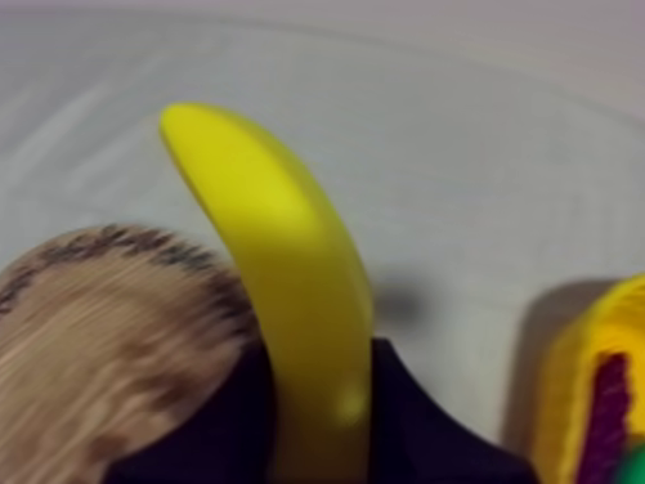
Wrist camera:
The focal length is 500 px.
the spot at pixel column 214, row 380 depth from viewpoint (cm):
32.3
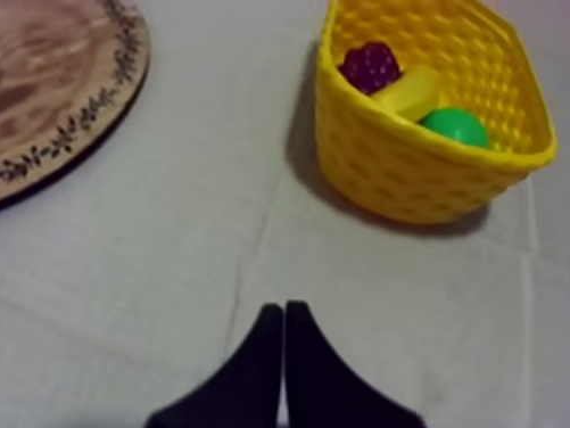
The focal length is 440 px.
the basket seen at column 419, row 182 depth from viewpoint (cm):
26.7
